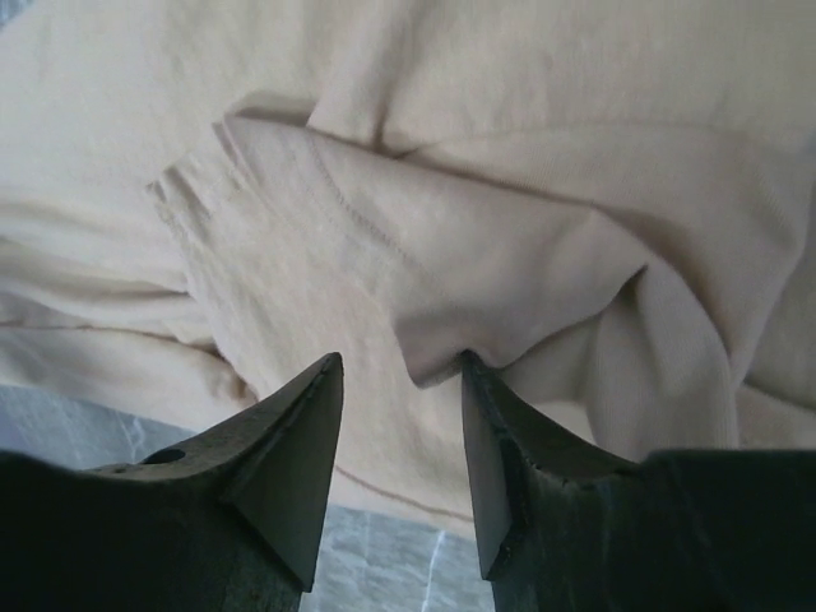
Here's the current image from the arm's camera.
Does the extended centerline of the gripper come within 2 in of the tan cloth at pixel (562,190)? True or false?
false
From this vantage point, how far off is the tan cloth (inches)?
5 in
